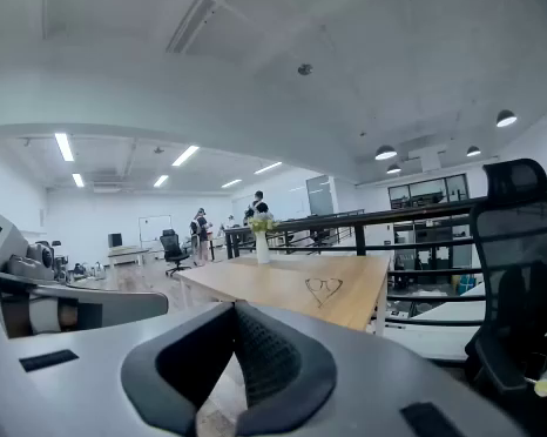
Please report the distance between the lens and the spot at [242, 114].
8.0 feet
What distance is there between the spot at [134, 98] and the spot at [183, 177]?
13.5 feet
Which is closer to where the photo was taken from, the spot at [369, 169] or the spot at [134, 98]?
the spot at [134, 98]
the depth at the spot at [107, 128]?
3.7 feet
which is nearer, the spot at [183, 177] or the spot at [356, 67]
the spot at [356, 67]
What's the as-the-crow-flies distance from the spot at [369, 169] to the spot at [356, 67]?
12.5 feet
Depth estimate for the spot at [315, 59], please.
7.6 feet
